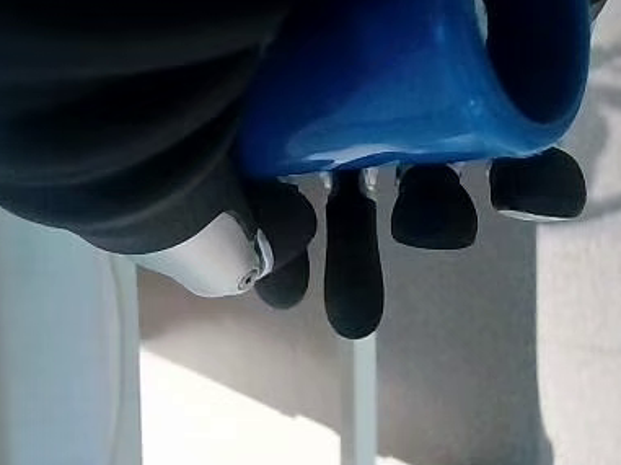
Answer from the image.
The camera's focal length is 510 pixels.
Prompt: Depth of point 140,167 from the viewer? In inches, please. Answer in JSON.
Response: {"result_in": 2.8}

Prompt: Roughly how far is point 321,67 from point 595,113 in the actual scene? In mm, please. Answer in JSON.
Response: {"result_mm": 536}

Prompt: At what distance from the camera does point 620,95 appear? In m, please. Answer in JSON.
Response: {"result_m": 0.504}

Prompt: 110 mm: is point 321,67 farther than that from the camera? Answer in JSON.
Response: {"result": false}

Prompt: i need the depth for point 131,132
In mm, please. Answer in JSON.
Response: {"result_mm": 65}

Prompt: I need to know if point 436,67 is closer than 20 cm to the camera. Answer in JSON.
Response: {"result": true}

